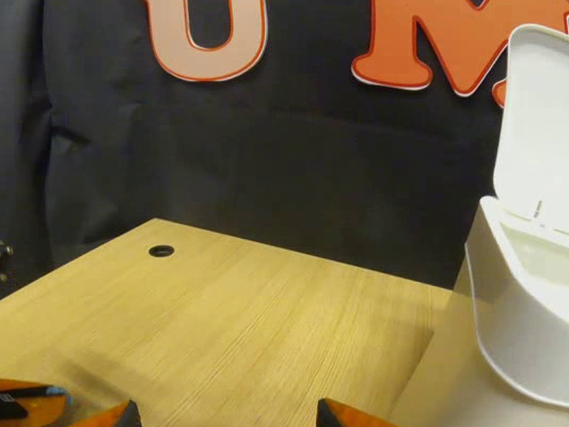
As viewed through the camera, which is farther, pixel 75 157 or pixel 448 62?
pixel 75 157

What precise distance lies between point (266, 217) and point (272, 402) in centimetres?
41.8

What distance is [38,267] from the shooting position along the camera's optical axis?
65.4 cm

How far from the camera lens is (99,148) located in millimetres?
695

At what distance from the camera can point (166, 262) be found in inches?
23.81

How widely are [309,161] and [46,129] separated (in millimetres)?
609

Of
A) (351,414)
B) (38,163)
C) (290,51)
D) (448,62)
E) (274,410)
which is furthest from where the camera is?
(38,163)

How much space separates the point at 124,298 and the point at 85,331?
9.9 cm

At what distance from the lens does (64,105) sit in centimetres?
63.3

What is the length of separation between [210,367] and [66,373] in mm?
187

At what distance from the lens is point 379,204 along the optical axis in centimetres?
57.4

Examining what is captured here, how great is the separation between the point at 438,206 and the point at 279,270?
0.31 meters

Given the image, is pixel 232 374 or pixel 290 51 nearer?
pixel 232 374

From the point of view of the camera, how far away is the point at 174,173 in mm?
706

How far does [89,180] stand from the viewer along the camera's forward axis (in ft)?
2.38

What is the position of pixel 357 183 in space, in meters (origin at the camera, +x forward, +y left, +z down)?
(0.571, -0.124, -0.060)

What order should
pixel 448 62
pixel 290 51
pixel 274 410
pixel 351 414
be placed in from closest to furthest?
pixel 351 414 < pixel 274 410 < pixel 448 62 < pixel 290 51

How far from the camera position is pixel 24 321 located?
0.38 metres

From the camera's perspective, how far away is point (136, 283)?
0.53 meters

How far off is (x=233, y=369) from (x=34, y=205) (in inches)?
24.55

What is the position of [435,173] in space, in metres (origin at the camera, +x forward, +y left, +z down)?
(0.513, -0.245, -0.080)

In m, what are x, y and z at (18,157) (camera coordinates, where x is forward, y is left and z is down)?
(0.564, 0.557, -0.165)
